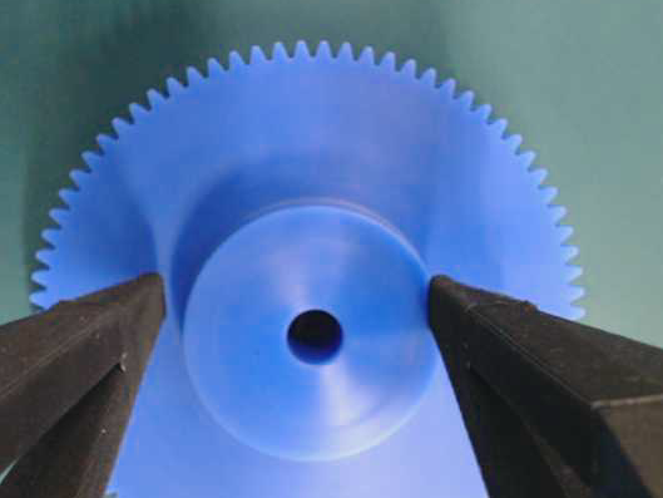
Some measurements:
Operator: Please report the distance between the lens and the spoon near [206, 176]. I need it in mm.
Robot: Not in this picture.
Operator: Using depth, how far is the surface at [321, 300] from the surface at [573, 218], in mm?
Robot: ~64 mm.
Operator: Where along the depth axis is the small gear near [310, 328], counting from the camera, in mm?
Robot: ~174 mm.
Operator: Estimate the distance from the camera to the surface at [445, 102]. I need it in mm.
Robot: ~164 mm.
